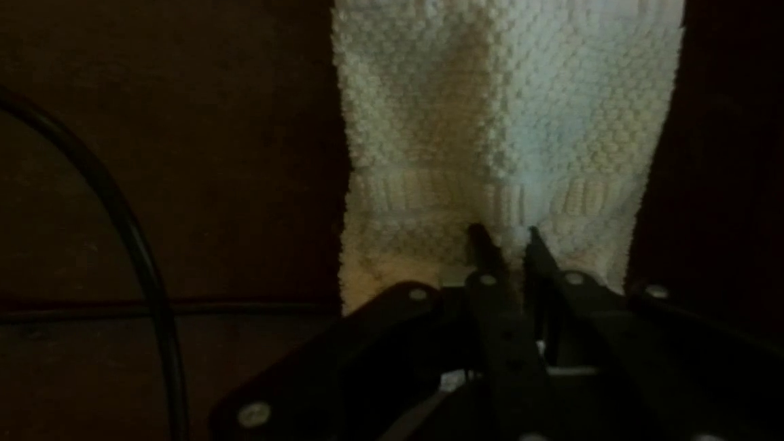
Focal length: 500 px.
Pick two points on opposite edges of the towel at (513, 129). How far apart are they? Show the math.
Physical span ~ 10.4 cm
Opposite edges: (346, 134), (663, 125)
Span in the image = sqrt((663 - 346)**2 + (134 - 125)**2) = 317 px
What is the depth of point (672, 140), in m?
0.21
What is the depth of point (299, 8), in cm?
17.2
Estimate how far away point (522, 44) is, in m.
0.14
